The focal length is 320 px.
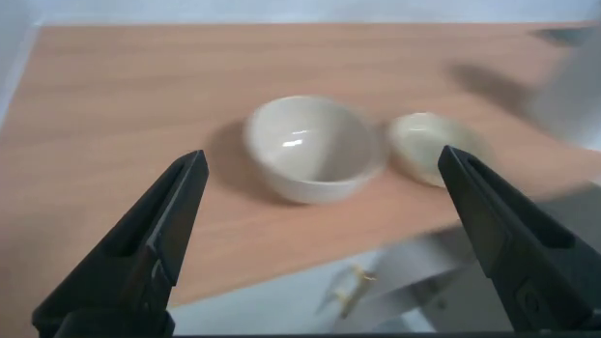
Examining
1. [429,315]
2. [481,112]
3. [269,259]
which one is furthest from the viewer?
[429,315]

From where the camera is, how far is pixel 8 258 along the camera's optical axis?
9.01 inches

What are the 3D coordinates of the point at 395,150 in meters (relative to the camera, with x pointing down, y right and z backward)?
(-0.024, 0.123, -0.407)

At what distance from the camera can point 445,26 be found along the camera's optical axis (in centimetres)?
89.8

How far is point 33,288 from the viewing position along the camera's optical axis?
21.7cm

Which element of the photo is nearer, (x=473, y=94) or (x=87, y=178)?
(x=87, y=178)

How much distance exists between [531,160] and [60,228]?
22.19 inches

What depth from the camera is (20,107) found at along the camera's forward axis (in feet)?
1.155

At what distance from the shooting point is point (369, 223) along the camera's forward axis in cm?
31.0

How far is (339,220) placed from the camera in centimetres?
30.5

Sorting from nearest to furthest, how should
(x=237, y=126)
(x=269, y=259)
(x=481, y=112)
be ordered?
(x=269, y=259), (x=237, y=126), (x=481, y=112)

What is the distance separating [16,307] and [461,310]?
884 mm

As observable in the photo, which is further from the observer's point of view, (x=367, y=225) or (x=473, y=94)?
(x=473, y=94)

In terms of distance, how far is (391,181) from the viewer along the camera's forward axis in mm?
362

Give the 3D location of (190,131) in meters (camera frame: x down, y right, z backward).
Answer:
(-0.043, -0.128, -0.369)

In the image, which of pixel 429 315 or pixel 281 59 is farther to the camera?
pixel 429 315

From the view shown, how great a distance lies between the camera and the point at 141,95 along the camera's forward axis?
0.409m

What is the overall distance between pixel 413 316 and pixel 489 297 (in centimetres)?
36.7

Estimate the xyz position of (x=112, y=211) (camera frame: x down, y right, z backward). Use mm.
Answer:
(37, -164, -272)

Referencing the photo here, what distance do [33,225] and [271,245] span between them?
0.193 meters

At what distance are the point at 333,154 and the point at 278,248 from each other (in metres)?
0.130

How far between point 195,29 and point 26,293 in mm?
520

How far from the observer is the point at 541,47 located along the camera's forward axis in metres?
0.894
